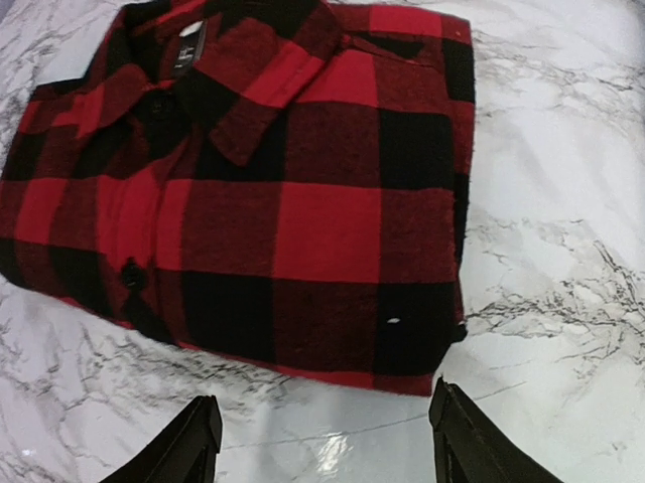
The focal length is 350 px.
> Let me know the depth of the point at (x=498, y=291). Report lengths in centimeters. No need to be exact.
About 15cm.
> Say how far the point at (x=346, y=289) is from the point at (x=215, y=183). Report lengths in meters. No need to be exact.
Estimated: 0.07m.
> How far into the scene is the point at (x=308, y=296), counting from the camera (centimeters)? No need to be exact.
I'd say 12cm.
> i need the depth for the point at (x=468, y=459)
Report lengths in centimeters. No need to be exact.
That's 6cm.
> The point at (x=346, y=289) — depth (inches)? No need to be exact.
That's 5in.
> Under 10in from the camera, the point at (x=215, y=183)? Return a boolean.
True
